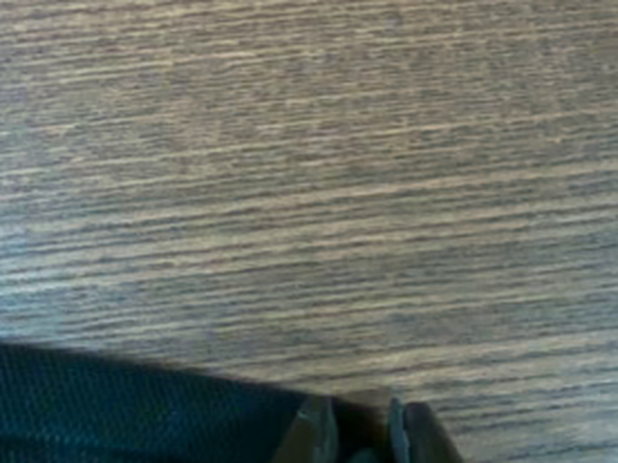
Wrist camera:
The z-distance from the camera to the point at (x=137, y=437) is 0.106 m.
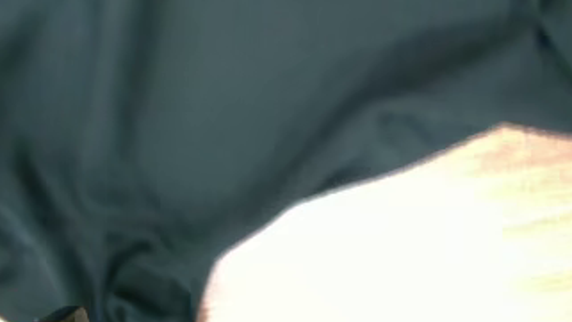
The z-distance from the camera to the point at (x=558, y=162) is 0.266 m.
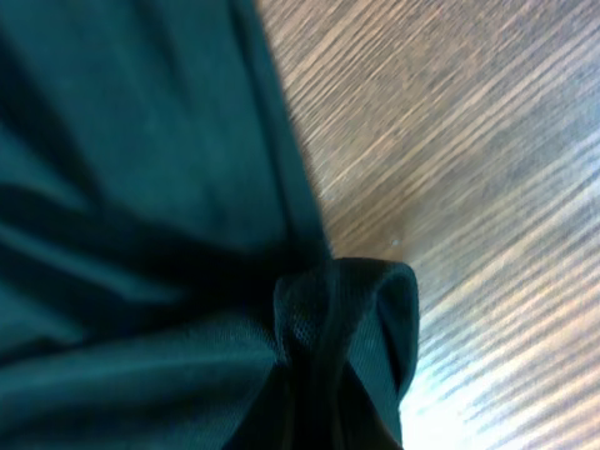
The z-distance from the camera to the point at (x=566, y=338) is 0.132 m.
